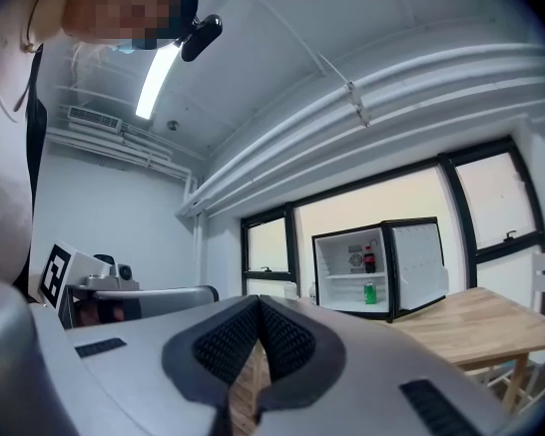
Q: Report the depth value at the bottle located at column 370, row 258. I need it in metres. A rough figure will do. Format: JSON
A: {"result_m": 0.79}
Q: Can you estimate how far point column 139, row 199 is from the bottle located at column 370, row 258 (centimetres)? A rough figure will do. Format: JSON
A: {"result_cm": 301}
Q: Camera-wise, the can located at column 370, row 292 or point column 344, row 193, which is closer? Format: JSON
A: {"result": "can located at column 370, row 292"}
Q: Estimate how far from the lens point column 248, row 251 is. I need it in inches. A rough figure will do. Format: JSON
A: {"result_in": 89}
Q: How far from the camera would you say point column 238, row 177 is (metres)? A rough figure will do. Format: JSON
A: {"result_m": 1.63}
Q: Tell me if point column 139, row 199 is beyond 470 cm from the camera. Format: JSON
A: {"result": false}
